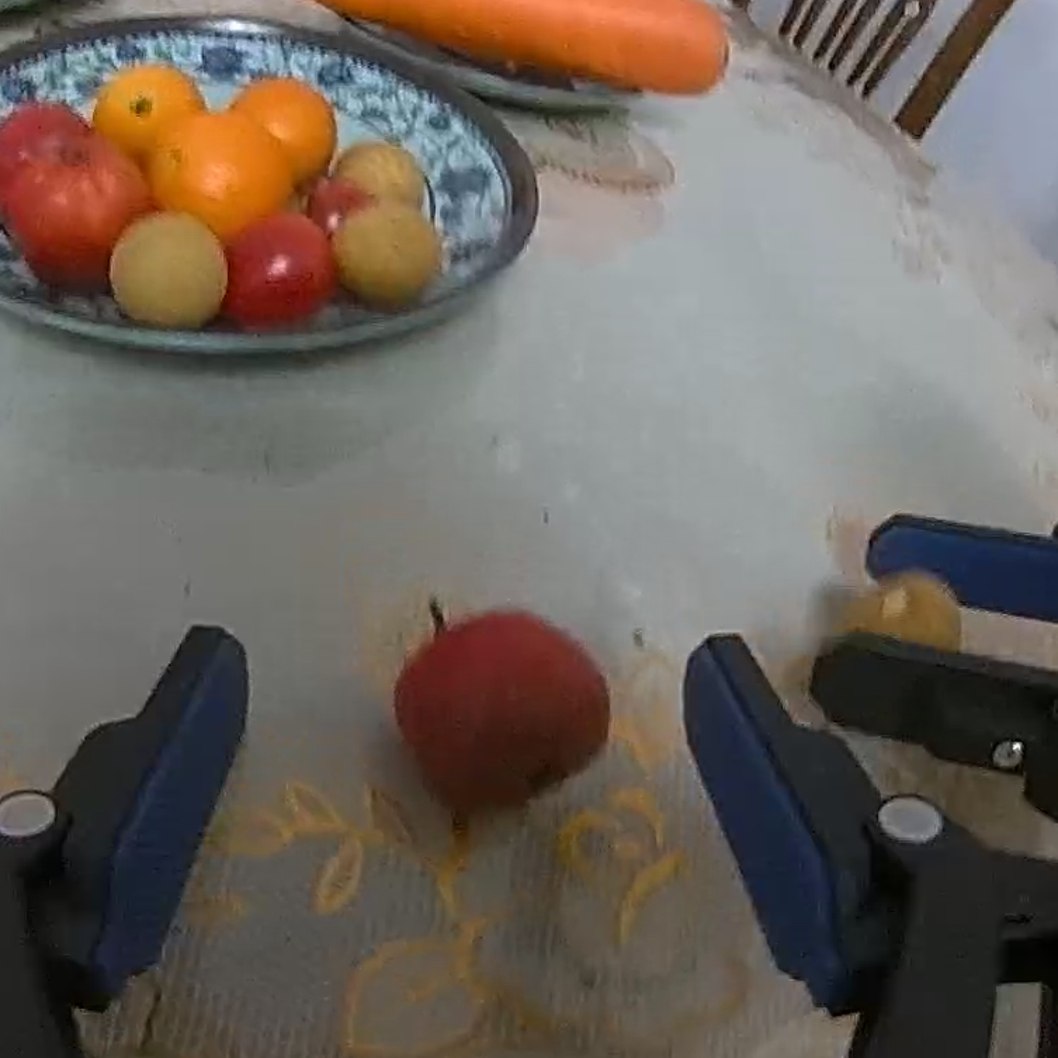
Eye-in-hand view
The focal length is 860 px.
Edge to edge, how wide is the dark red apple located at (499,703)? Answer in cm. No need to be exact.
3
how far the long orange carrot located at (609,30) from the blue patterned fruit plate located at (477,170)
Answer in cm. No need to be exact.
10
